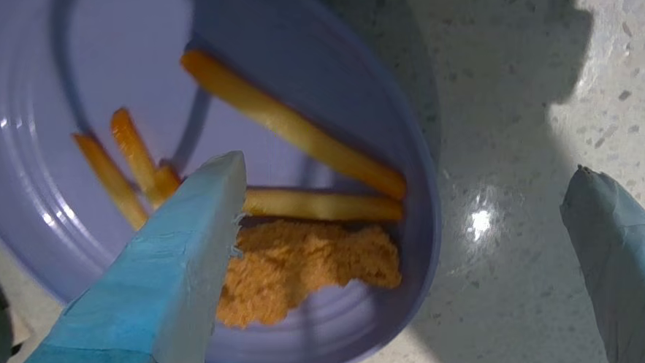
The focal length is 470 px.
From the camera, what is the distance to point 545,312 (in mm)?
212

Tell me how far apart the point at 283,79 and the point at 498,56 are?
0.08 meters

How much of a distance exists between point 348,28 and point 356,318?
13.3 cm

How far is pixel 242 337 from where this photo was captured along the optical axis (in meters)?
0.24

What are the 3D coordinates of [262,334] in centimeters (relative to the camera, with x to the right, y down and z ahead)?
(-3.1, 7.9, 24.3)

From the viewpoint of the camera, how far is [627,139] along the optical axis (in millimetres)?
163

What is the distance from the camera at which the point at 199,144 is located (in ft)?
0.67

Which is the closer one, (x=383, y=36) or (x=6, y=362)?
(x=383, y=36)

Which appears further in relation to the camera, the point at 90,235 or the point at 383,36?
the point at 90,235

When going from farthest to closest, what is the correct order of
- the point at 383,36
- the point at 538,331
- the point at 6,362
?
the point at 6,362 → the point at 538,331 → the point at 383,36

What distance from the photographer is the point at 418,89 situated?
17.4 centimetres

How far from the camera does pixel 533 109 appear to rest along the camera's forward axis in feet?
0.55

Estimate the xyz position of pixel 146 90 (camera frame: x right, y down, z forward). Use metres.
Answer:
(-0.071, -0.037, 0.200)

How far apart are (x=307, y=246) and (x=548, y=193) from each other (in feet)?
0.33

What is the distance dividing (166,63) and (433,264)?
0.424ft

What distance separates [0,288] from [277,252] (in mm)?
193

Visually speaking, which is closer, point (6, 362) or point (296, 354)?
point (296, 354)

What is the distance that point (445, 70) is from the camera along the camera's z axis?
16.8 cm

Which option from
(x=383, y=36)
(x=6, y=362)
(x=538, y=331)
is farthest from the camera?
(x=6, y=362)

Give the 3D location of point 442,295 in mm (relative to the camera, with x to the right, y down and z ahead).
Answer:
(58, 55, 221)

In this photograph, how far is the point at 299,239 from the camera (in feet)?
0.64

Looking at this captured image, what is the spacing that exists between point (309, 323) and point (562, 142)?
0.14 m

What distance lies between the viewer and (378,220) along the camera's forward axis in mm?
191
